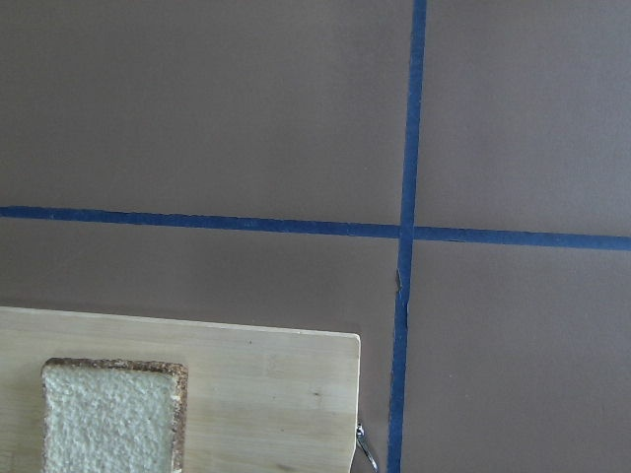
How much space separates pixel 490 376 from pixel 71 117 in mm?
393

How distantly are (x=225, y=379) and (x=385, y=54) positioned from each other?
10.96 inches

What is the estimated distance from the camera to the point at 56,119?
15.05 inches

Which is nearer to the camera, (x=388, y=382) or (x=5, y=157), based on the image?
(x=388, y=382)

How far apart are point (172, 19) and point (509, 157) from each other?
0.29 m

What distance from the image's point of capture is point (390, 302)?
1.135ft

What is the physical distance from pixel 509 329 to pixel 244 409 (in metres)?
0.20

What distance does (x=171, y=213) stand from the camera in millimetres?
368

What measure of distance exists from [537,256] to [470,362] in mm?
92

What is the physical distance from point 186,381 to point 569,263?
29.8 centimetres

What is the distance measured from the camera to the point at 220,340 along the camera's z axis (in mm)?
345

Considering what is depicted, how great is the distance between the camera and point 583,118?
0.34 metres

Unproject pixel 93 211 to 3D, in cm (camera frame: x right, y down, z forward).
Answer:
(-18.4, -1.9, 37.5)

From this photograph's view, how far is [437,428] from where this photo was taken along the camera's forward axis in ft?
1.11

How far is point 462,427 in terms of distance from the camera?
337 mm

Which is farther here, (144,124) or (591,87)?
(144,124)

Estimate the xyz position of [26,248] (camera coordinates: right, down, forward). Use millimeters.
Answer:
(-242, 12, 379)

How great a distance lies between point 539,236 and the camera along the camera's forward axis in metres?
0.34

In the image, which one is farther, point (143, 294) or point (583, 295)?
point (143, 294)

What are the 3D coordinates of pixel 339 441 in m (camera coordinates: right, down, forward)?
(0.017, 0.151, 0.333)

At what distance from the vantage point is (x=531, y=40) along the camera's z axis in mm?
344
